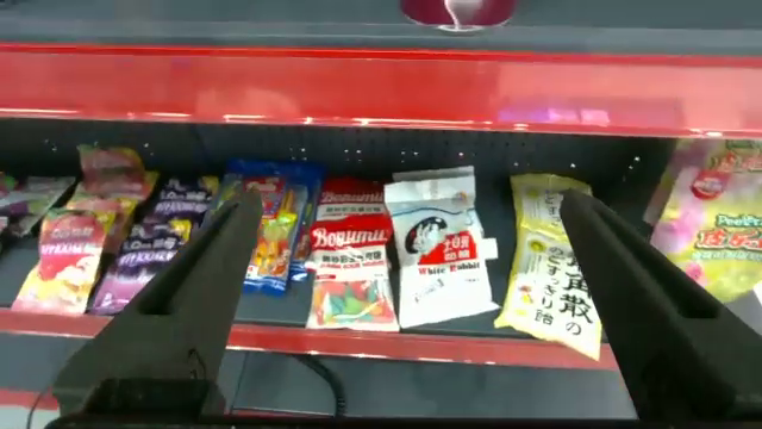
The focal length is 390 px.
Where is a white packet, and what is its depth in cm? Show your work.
Location: (445, 291)
Edge pixels: (434, 180), (451, 318)
Size in the image = sqrt((451 - 434)**2 + (318 - 180)**2) = 139 px
Actual size ~ 21.0 cm
Depth = focal length * actual size / size in the image = 390 * 21.0 / 139 = 58.9 cm
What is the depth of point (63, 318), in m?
0.58
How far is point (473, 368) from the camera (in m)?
0.90
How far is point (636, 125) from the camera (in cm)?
21.0
